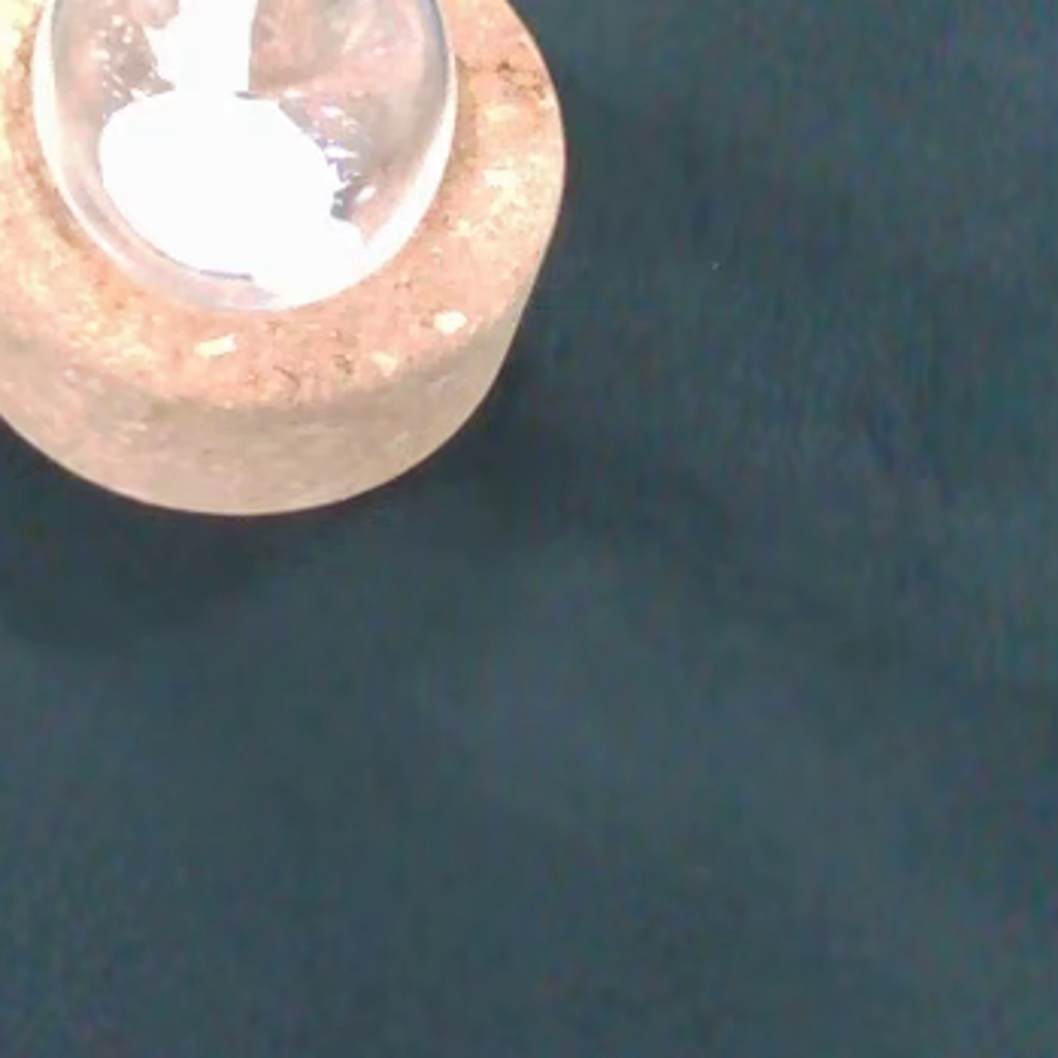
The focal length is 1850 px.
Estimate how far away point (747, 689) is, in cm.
23.5
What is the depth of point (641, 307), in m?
0.256
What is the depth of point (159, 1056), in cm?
20.7
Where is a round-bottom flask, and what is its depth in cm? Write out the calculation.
Position in the image: (241, 50)
Endpoints: (34, 103), (453, 103)
Apparent size = 453 - 34 = 419 px
True size ~ 4.9 cm
Depth = focal length * true size / apparent size = 1850 * 4.9 / 419 = 21.6 cm
